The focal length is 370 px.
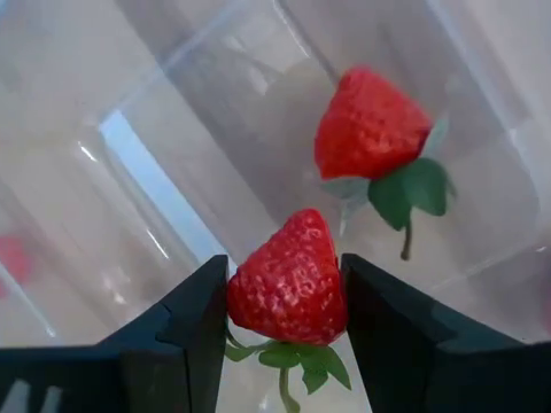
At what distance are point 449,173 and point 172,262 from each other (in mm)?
108

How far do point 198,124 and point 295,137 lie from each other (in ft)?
0.116

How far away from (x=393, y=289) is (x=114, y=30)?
0.123 meters

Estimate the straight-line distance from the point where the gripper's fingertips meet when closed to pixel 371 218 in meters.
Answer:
0.041

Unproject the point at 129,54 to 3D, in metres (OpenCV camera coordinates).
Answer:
(-0.052, -0.054, 0.128)

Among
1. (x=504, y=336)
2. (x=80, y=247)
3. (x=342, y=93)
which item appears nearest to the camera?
(x=504, y=336)

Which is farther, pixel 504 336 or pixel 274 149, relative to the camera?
pixel 274 149

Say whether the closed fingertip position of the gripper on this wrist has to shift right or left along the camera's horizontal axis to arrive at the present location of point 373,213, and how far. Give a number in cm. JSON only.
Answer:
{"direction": "right", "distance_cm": 3.1}

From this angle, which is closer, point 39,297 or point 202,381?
point 202,381

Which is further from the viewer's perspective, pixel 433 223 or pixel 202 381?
pixel 433 223

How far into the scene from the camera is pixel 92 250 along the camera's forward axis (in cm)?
15.4

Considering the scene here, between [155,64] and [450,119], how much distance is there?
0.329 feet

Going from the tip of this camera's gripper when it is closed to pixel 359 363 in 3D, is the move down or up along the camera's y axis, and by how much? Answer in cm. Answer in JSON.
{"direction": "down", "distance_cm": 1.9}

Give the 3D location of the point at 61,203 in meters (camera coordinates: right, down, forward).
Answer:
(-0.089, -0.001, 0.149)

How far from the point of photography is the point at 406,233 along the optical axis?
0.438 feet

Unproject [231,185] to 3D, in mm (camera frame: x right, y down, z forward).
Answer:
(-17, -8, 137)

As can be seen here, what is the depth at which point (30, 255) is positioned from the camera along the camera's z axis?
0.159 m

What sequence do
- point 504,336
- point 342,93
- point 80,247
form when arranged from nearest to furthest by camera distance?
1. point 504,336
2. point 342,93
3. point 80,247

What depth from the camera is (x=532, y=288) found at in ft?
0.436

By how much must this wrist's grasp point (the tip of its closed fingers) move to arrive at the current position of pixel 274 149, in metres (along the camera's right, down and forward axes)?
(-0.004, -0.039, 0.022)

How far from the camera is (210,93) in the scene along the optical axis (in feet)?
0.422

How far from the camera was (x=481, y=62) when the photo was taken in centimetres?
11.6

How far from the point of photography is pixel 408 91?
0.397 ft

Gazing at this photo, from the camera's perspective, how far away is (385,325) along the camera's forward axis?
0.076 metres

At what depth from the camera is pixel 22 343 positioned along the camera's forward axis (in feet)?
0.565

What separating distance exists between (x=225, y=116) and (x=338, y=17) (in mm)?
48

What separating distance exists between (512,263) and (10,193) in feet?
0.644
